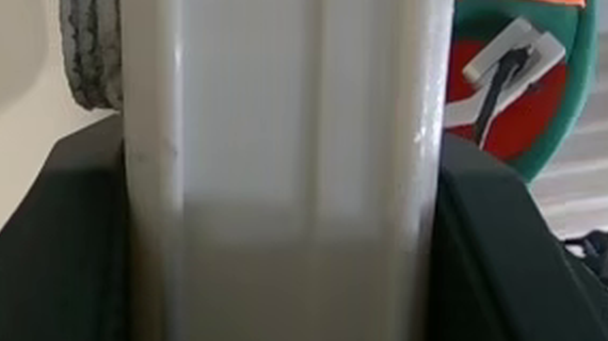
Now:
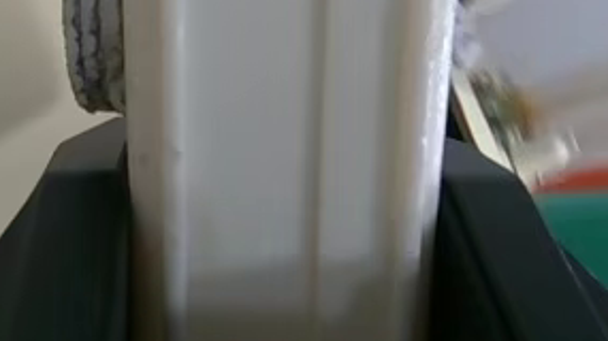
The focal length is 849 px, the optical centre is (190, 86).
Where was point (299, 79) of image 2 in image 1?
moved
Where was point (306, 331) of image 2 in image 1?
moved
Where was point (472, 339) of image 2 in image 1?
on the gripper
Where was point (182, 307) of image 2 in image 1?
moved
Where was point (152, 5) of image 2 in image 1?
moved
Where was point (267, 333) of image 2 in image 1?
moved
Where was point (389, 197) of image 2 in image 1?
moved
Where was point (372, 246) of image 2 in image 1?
moved
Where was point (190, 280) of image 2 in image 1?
moved
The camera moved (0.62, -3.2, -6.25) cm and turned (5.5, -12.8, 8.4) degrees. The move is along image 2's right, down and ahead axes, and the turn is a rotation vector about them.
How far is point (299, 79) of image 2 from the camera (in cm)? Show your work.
In image 1: it moved, so can't triangulate
Estimated depth ~ 6.9 cm
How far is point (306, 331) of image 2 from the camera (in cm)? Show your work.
In image 1: it moved, so can't triangulate
Estimated depth ~ 7.0 cm
